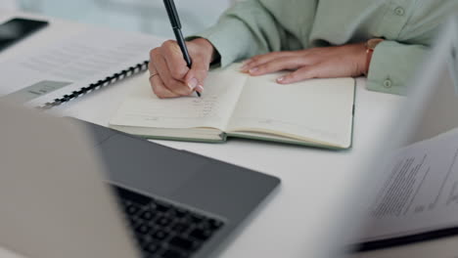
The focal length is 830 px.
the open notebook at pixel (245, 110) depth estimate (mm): 967
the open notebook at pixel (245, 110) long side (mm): 275
